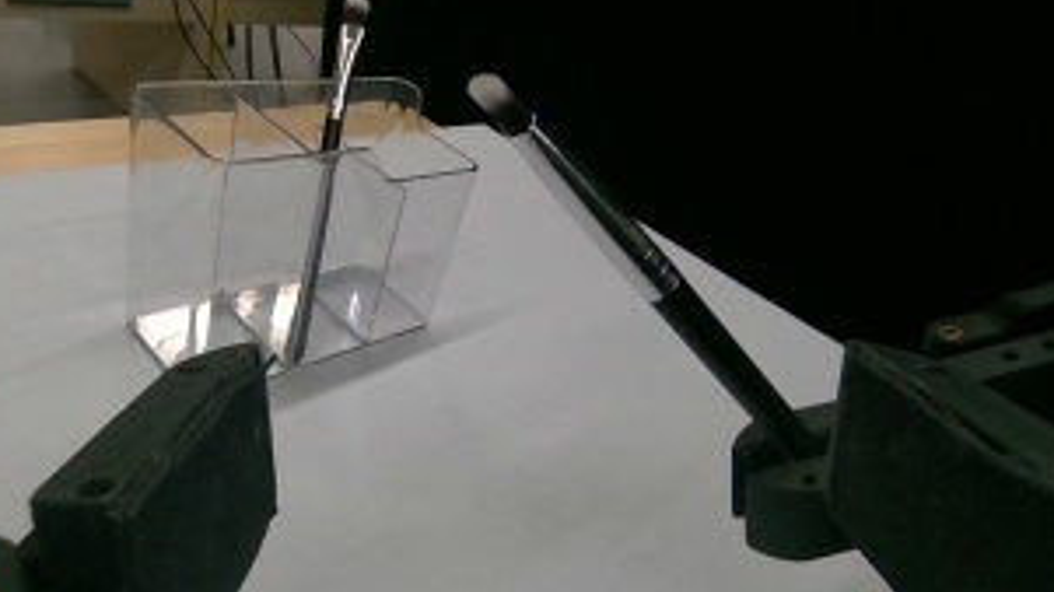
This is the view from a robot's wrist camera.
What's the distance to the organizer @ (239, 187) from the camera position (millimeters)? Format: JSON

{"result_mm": 242}

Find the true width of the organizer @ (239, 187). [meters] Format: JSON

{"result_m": 0.133}

